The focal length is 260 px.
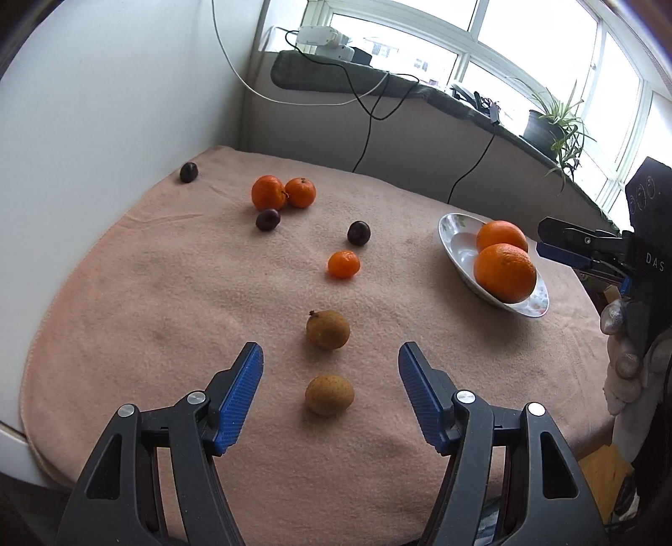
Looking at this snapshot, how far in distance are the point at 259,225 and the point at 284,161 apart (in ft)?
0.637

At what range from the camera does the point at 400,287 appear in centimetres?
23.6

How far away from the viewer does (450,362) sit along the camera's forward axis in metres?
0.184

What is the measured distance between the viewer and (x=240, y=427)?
3.09 inches

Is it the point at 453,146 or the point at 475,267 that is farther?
the point at 453,146

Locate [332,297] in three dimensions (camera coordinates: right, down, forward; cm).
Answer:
(0.1, 1.4, 20.5)

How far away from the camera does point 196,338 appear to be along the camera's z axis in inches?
5.96

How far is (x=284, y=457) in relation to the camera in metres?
0.116

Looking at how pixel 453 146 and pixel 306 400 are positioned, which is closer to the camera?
pixel 306 400

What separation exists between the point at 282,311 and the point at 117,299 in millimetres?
134

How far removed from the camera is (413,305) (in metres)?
0.219

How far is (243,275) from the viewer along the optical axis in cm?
20.1

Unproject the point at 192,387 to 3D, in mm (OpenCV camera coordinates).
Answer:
(-83, 65, 129)

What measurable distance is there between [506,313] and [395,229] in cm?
16.9

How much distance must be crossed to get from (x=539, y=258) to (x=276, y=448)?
54.7 cm

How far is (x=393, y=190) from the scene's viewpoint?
1.284 ft

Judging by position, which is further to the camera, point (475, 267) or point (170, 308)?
point (475, 267)

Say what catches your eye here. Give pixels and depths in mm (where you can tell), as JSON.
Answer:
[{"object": "cloth", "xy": [168, 315], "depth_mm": 156}, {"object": "potted plant", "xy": [549, 126]}, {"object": "small mandarin", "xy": [344, 265], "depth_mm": 218}]
